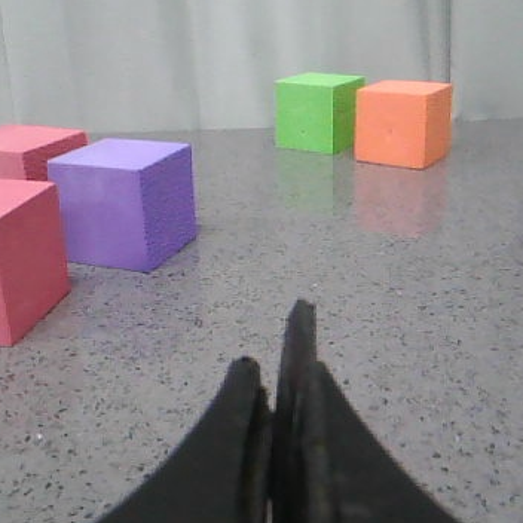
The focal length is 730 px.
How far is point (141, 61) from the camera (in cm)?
73.4
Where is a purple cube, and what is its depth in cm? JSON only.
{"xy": [128, 204], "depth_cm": 40.0}
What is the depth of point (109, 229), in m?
0.411
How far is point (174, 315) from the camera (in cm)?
36.2
